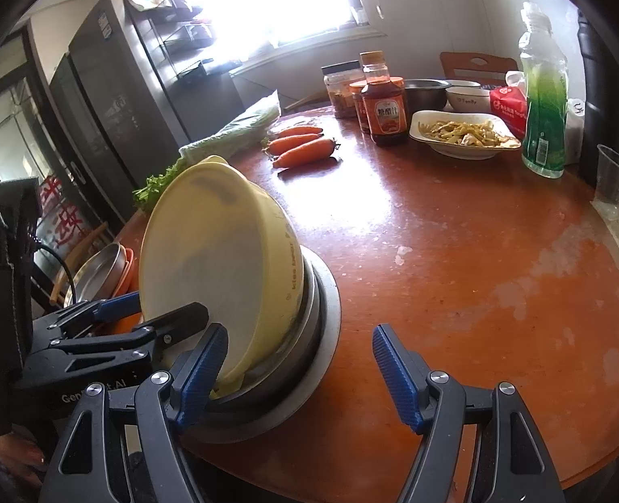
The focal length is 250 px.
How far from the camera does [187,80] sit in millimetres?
842

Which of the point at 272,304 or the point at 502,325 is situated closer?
the point at 272,304

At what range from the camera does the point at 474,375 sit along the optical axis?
0.112 m

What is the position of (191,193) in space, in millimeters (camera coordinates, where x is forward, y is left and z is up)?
(133, 70, 35)

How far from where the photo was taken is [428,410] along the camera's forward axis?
2.36 inches

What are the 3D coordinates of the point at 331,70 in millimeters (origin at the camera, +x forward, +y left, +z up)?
(462, -54, 416)

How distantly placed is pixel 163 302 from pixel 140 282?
21 millimetres

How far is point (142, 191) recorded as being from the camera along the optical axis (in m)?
0.481

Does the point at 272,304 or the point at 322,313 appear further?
the point at 322,313

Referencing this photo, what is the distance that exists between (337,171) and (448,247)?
19.7 cm

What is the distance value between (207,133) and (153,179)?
76.0 centimetres

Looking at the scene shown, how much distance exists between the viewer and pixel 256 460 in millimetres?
111

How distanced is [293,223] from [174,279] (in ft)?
0.506

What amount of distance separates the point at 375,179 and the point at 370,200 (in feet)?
0.157

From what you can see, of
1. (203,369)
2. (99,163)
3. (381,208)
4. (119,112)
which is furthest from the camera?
(99,163)

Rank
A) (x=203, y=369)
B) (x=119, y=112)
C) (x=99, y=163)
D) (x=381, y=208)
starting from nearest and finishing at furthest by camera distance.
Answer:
(x=203, y=369)
(x=381, y=208)
(x=119, y=112)
(x=99, y=163)

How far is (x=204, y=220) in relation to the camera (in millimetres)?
141

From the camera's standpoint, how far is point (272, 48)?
106.4 centimetres

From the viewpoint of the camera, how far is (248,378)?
94 millimetres

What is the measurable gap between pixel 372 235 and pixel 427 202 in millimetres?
75

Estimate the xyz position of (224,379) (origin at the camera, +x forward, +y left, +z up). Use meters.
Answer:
(0.090, 0.035, -0.053)

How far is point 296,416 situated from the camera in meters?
0.129

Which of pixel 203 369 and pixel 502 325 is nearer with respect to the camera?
pixel 203 369
